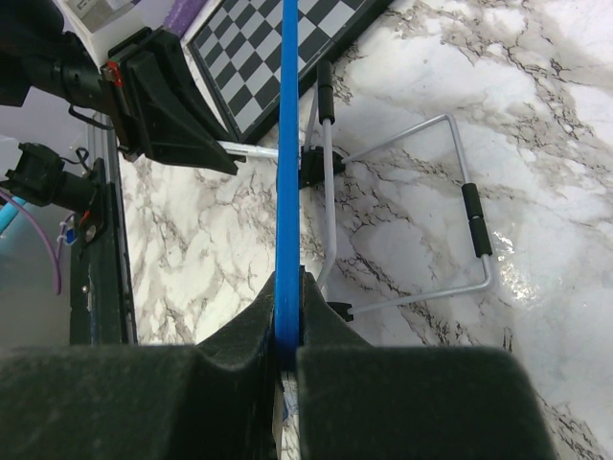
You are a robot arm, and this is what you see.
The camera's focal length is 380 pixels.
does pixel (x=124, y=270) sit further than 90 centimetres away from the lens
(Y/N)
N

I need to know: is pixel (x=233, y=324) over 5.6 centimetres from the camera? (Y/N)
Y

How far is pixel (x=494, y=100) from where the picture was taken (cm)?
about 29.1 centimetres

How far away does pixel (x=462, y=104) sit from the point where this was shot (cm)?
about 30.7 centimetres

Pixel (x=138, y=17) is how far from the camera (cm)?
about 28.5 centimetres

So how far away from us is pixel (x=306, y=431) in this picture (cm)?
about 2.9 centimetres

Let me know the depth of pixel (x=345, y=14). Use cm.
about 40.0 centimetres

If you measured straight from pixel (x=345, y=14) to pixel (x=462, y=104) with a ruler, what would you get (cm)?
about 18.1 centimetres

